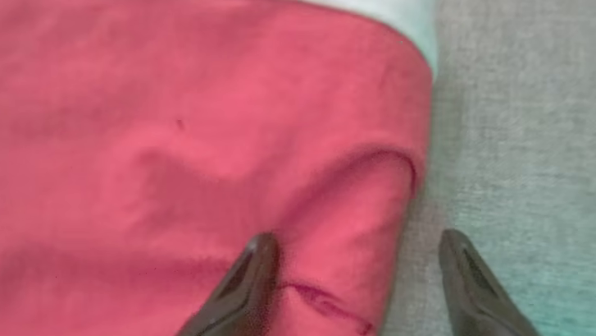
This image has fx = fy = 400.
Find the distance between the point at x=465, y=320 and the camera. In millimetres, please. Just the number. 75
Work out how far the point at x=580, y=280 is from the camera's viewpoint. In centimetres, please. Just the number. 7.9
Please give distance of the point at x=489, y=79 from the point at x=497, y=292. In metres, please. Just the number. 0.063
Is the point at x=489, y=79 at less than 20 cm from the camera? Yes
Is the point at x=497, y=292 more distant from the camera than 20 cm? No
